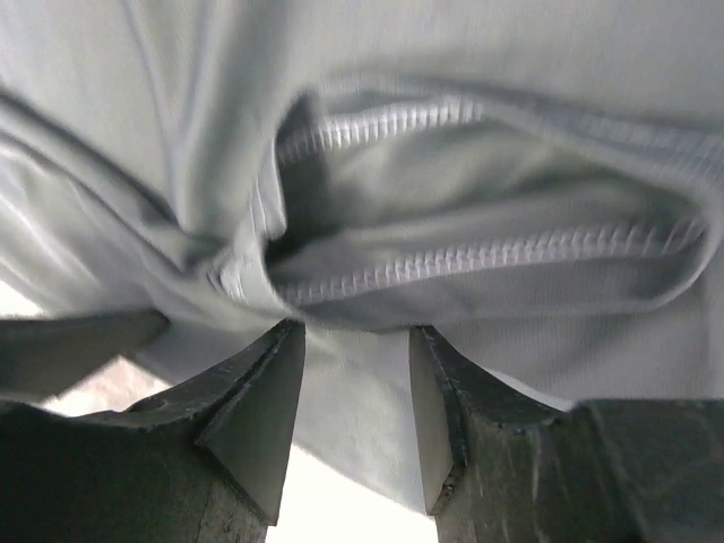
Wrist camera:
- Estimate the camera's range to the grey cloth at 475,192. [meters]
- It's about 0.120 m away.
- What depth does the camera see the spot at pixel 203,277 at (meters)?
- Its depth is about 0.186 m.
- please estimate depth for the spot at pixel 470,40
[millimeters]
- 100 mm.
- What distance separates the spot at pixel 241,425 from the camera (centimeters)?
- 8.0 cm, roughly.
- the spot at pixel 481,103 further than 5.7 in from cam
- nope
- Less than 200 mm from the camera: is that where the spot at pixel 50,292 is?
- nope
